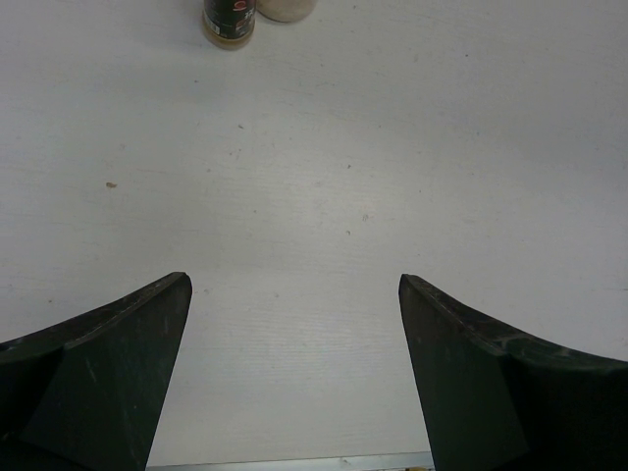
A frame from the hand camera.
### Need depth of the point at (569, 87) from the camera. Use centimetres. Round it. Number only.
38

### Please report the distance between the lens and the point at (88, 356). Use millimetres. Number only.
83

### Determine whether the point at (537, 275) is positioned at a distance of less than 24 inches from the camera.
yes

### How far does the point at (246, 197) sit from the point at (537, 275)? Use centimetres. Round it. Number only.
29

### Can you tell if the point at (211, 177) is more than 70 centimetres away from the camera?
no

